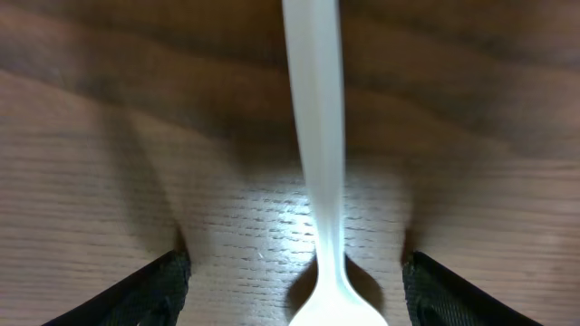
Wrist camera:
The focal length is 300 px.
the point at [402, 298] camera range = 10.8 centimeters.
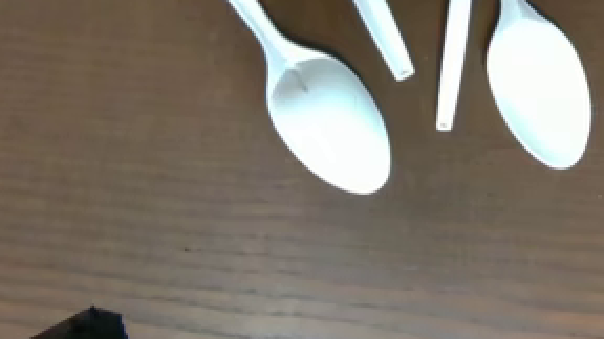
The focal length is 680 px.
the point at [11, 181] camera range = 27.9 centimeters.
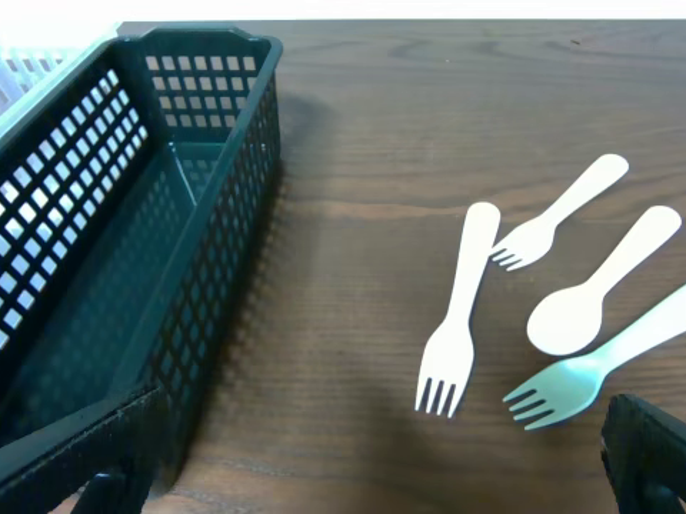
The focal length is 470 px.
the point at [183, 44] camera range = 32.7 centimeters.
